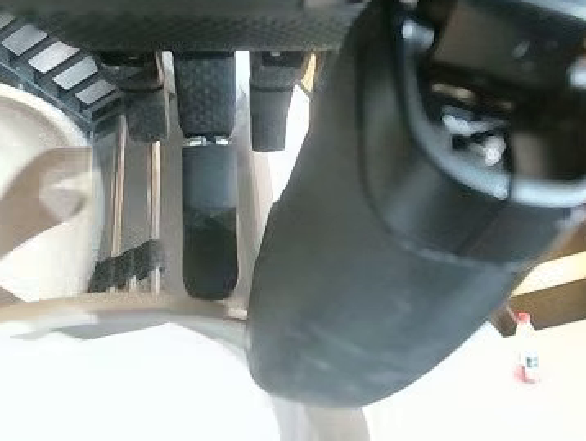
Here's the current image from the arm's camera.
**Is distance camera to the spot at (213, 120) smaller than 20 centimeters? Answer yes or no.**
yes

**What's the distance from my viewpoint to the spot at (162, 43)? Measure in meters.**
About 0.078 meters.

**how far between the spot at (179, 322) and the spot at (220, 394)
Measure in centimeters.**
Just about 3.6 centimeters.

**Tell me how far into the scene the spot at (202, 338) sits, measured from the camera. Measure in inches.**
Approximately 5.8 inches.

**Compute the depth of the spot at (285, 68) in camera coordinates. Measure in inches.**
4.9 inches from the camera.

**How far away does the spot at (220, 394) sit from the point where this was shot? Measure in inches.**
I'd estimate 6.3 inches.

